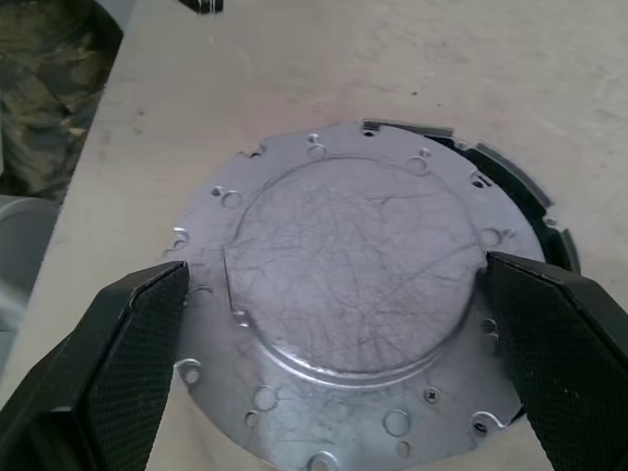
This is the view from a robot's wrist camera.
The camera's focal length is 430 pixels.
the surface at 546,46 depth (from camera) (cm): 19.6
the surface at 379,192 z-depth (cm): 10.8
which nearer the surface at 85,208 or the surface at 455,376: surface at 455,376
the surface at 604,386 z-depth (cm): 6.3
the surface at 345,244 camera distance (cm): 10.1
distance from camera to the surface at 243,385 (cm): 8.8
